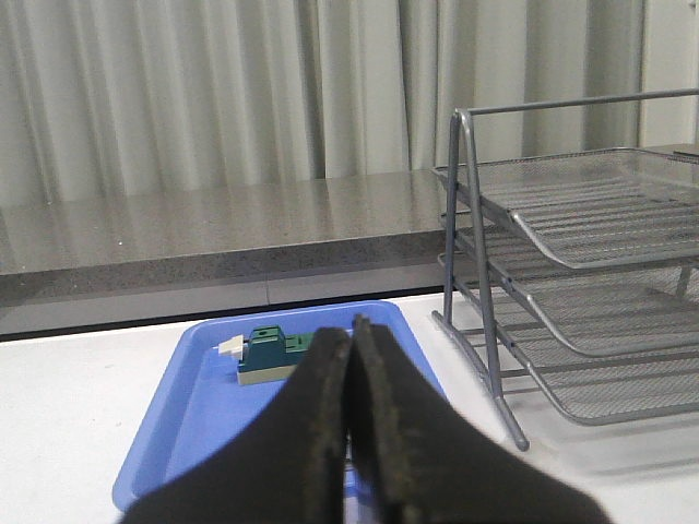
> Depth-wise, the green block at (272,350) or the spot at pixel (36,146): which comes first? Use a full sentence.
Measured from the camera, the closer of the green block at (272,350) and the spot at pixel (36,146) is the green block at (272,350).
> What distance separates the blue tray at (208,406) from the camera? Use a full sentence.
The distance from the camera to the blue tray at (208,406) comes out to 51.9 centimeters.
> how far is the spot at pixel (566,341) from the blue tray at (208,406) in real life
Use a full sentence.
A string stretched from the blue tray at (208,406) to the spot at pixel (566,341) would measure 33.4 centimeters.
